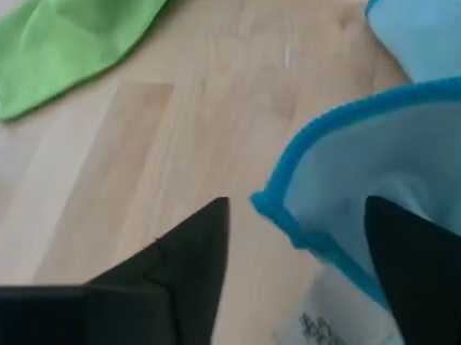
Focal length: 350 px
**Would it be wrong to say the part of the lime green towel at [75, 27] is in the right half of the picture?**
Yes

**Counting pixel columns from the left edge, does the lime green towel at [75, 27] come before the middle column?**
Yes

